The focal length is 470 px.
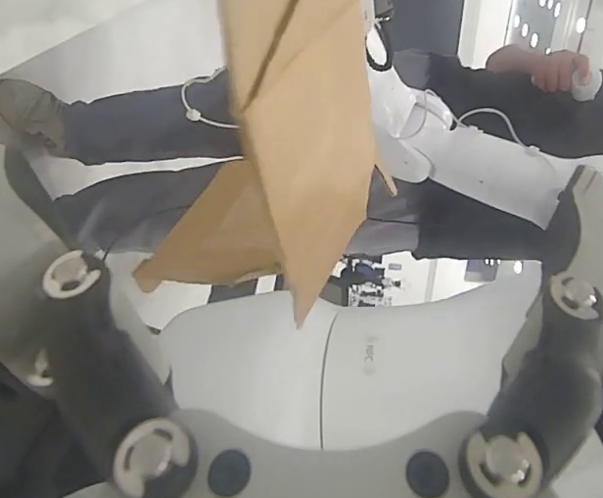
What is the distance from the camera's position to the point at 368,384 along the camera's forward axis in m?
0.429

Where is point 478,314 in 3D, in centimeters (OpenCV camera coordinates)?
(16.9, 6.2, 45.8)

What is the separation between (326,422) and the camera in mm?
417

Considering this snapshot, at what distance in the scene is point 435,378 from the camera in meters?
0.423

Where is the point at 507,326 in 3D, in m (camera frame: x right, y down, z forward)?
(0.188, 0.072, 0.438)

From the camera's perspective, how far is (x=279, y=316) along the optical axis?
0.506 metres

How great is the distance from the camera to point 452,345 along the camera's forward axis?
440mm

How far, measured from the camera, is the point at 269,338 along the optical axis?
1.577ft

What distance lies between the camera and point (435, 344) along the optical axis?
0.445 meters

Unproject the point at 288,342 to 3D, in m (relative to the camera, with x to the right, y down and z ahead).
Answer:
(-0.012, 0.087, 0.472)

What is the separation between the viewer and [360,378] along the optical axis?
17.06 inches

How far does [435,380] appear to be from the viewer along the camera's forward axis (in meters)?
0.422
